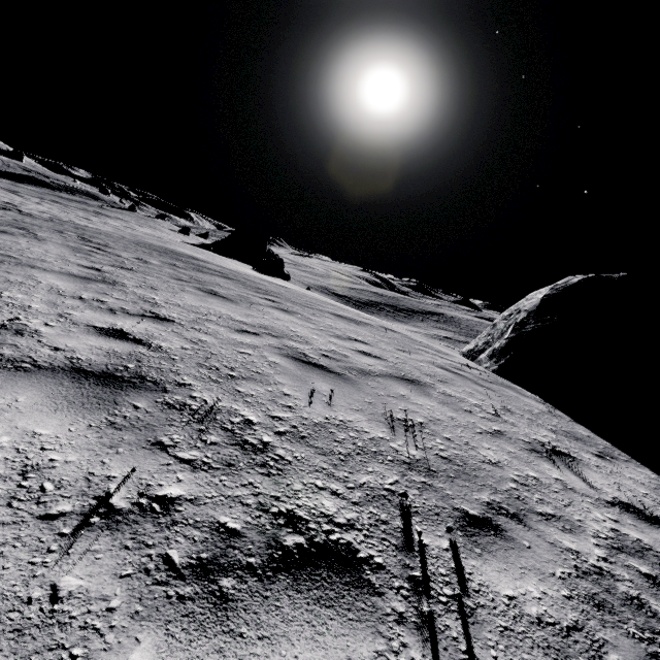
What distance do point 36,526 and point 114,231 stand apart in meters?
20.0

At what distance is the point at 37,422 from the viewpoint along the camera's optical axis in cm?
201

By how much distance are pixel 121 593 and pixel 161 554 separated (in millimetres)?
205

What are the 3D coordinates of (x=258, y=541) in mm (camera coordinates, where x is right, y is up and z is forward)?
(-363, -1072, 1670)

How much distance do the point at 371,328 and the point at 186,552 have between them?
8.91m

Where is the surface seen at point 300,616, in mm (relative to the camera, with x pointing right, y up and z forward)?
(-123, -1196, 1379)

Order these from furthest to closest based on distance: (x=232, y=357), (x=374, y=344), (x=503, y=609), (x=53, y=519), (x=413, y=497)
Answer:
(x=374, y=344), (x=232, y=357), (x=413, y=497), (x=503, y=609), (x=53, y=519)

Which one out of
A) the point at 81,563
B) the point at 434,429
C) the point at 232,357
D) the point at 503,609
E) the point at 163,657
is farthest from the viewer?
the point at 232,357

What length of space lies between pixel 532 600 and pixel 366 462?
50.2 inches

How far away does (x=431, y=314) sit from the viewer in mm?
72688

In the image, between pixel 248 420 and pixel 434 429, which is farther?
pixel 434 429

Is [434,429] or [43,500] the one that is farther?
[434,429]

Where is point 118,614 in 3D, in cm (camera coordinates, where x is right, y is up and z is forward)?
(-76, -102, 119)

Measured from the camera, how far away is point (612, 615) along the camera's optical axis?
194cm

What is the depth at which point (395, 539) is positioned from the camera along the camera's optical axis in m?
1.99

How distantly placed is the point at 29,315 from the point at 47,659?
11.9 ft

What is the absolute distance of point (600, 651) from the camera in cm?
167

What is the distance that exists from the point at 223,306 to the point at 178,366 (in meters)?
3.58

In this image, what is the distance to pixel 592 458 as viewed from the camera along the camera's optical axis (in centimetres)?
475

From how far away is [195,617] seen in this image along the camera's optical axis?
125cm

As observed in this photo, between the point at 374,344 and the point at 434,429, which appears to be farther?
the point at 374,344

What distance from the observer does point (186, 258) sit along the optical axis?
14.0 meters

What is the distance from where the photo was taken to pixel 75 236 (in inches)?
435
